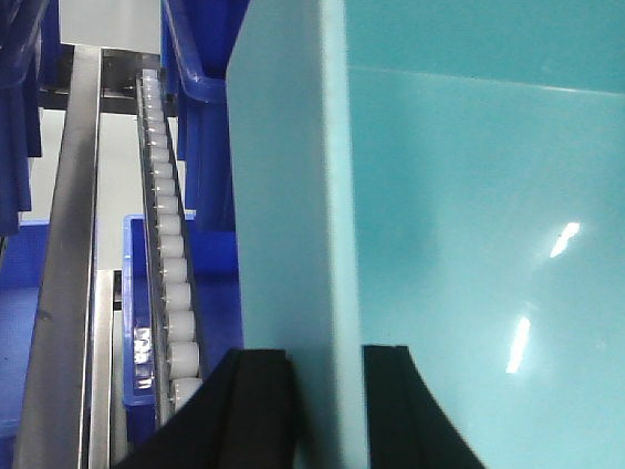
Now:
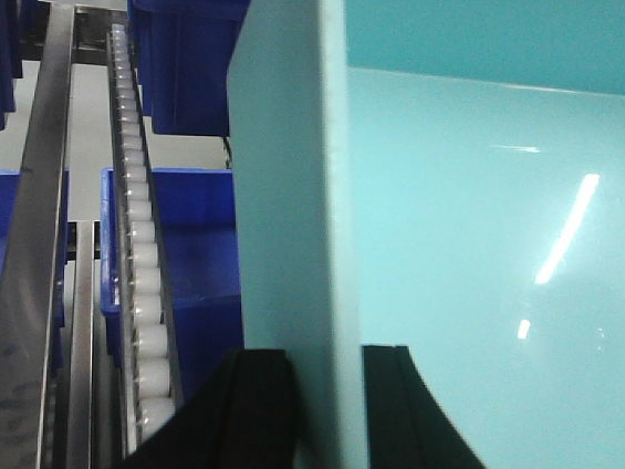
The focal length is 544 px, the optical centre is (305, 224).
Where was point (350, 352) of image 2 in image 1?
[349, 349]
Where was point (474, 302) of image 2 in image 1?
[475, 298]
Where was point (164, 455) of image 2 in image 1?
on the gripper
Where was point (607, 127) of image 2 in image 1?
[610, 123]
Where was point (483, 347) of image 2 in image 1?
[485, 344]
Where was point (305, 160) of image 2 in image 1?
[306, 154]
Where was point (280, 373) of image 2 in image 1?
on the gripper
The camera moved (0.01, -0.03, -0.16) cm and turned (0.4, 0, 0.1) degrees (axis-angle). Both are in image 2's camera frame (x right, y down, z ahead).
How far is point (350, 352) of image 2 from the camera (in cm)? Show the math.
Match in image 1: (349, 349)
Lens distortion: small
Without the rotation = (349, 349) rotated by (-0.4, 0, -0.1) degrees = (349, 353)
Parallax in x = 349 - 350 = -1 px, too small to triangulate
Depth ≈ 9.2 cm
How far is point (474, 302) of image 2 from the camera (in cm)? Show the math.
Match in image 1: (475, 298)
Lens distortion: small
Without the rotation = (475, 298) rotated by (-0.4, 0, -0.1) degrees = (475, 302)
Parallax in x = 475 - 474 = 1 px, too small to triangulate
Depth ≈ 21.5 cm
